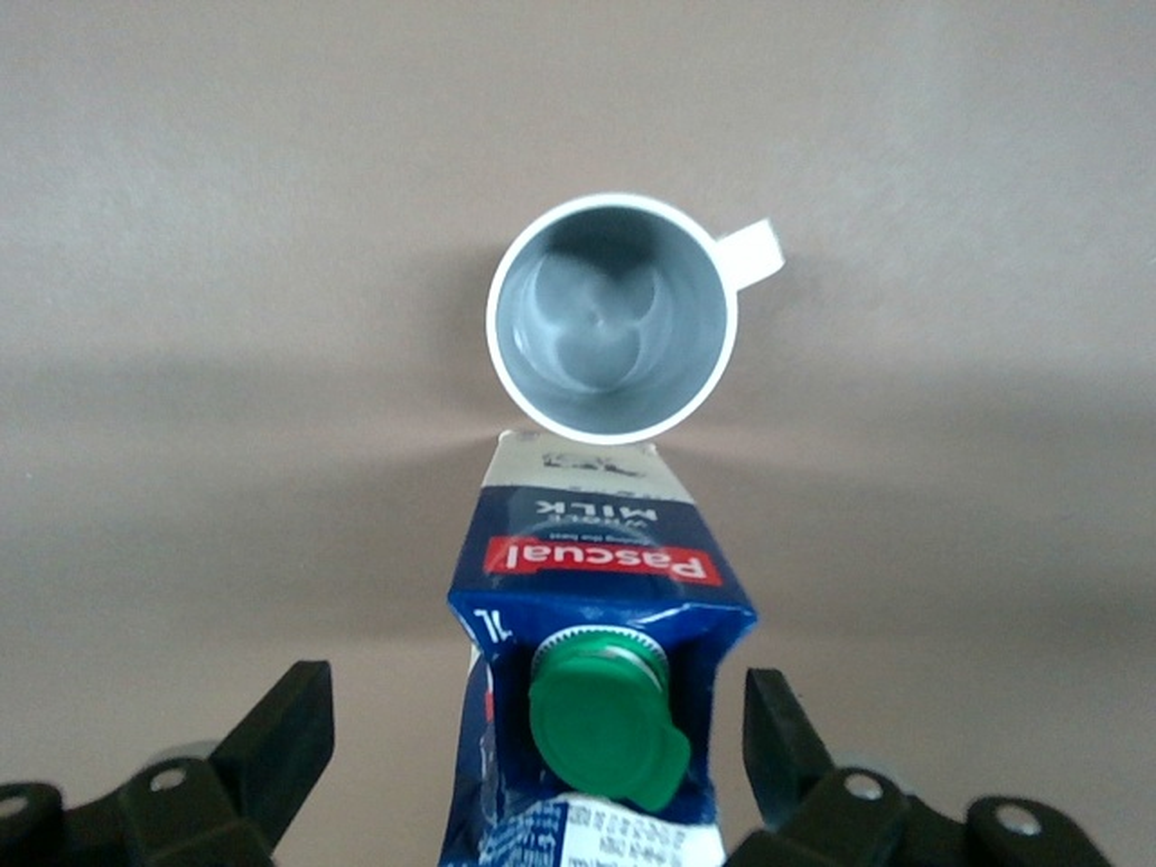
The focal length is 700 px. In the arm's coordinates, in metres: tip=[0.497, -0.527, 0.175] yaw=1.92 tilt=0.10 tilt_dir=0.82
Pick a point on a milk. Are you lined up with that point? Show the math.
Milk: at (596, 678)
Going straight down, the gripper lands at: (539, 705)
Offset right in the picture ≈ 0.013 m
Offset up in the picture ≈ 0.018 m
Picture right, in the arm's axes = (cos(yaw), sin(yaw)) = (cos(1.92), sin(1.92)) = (-0.342, 0.940)
Picture up, in the arm's axes = (-sin(yaw), cos(yaw)) = (-0.940, -0.342)
Move = offset right × picture right + offset up × picture up = 0.013 × (-0.342, 0.940) + 0.018 × (-0.940, -0.342) = (-0.021, 0.006) m
New position = tip + move = (0.497, -0.527) + (-0.021, 0.006) = (0.476, -0.521) m
Length of the move = √((-0.021)² + 0.006²) = 0.022 m
Lined up (within 0.02 m)? 0.022 ≥ 0.02, so no
